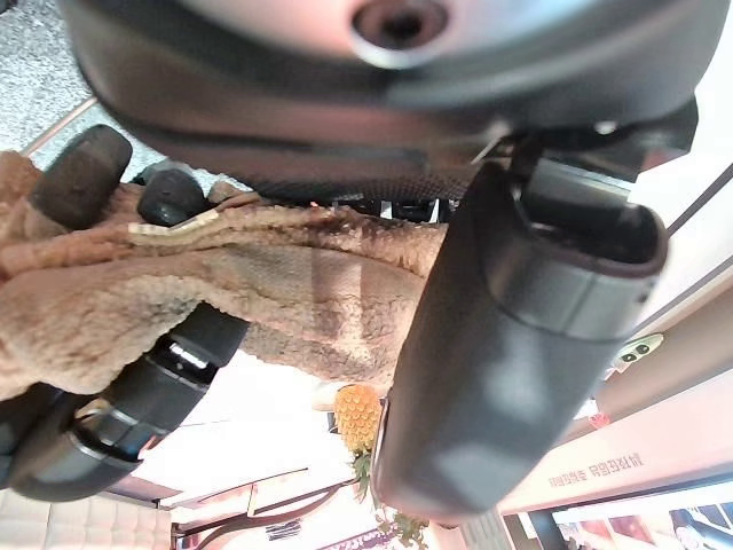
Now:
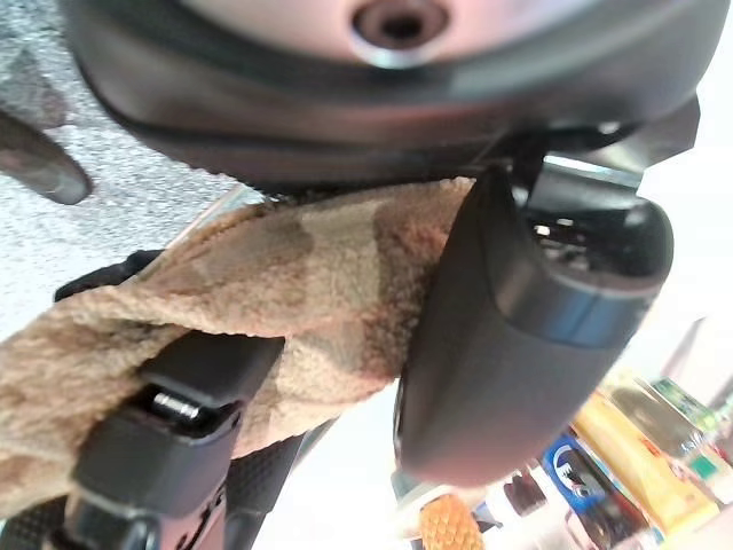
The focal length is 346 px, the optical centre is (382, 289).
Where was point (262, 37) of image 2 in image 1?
on the gripper
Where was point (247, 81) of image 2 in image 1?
on the gripper
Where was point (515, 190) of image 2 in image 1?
on the gripper
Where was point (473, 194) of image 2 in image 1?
on the gripper
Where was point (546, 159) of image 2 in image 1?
moved
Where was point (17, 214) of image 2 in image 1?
out of view
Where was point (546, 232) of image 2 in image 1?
on the gripper
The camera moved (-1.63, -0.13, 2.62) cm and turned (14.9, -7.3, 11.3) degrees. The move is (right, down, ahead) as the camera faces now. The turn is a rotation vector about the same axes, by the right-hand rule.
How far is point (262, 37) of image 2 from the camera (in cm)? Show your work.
Same point in image 1: it moves with the camera, so can't triangulate
Depth by eye: about 4.3 cm
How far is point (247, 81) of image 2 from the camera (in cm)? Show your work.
Same point in image 1: it moves with the camera, so can't triangulate
Depth by eye: about 4.8 cm
